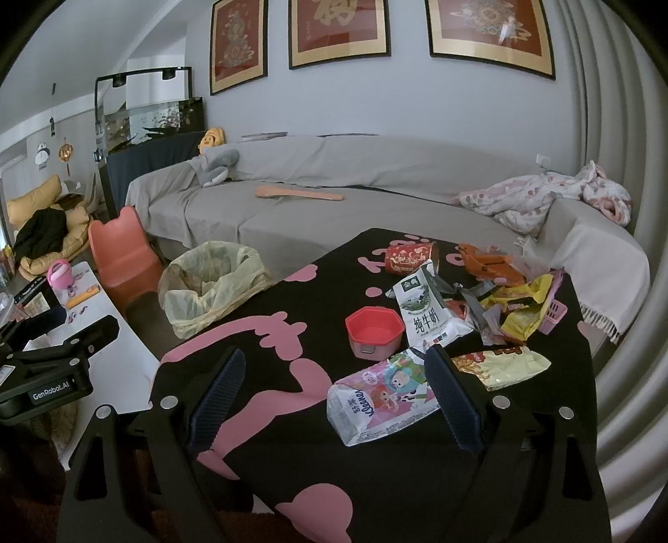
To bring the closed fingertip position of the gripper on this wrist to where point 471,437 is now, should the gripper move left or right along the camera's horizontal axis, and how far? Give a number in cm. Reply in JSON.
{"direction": "right", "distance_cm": 4.2}

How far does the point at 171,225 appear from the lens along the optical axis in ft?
3.931

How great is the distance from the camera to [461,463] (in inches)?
6.38

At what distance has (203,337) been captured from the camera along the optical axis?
1.107ft

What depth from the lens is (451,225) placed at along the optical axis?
0.781 m

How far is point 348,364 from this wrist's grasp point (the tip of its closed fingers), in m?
0.170

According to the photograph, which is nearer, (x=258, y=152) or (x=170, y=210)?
(x=170, y=210)

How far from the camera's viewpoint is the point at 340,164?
1249 millimetres

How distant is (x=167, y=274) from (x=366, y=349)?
0.432 m

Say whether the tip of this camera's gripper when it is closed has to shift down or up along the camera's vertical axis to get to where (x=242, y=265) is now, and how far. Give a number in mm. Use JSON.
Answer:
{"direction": "up", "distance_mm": 64}

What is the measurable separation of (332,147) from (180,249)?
3.396 ft

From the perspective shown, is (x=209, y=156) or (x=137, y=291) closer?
(x=137, y=291)

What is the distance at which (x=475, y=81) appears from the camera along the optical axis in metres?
0.871

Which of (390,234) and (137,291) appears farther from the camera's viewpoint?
(137,291)

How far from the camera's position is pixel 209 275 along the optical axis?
1.785 ft

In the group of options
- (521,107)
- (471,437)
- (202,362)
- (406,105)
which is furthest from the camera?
(406,105)

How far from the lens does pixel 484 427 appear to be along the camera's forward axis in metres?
0.059

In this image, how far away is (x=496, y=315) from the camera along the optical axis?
297 mm

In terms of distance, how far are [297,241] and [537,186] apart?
33.98 inches

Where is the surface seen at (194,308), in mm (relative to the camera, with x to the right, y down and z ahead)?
(-224, 43, 369)

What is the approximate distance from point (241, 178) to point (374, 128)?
3.073ft

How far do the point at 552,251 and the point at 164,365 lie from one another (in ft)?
2.943

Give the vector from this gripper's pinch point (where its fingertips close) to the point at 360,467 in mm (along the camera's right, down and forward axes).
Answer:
(20, 120, 46)

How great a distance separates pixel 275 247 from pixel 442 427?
0.769 metres

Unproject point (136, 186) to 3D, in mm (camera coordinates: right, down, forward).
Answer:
(-1381, -656, 1326)

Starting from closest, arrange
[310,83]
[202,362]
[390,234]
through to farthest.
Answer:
[202,362]
[390,234]
[310,83]

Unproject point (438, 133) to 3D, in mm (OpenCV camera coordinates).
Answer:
(544, -774, 1121)
